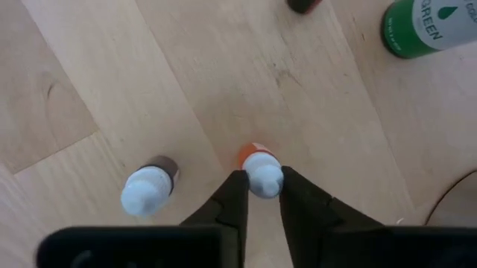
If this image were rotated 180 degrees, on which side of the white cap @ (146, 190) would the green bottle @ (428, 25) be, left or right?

Left.

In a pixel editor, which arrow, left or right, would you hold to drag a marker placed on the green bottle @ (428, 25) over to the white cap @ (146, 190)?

Left.

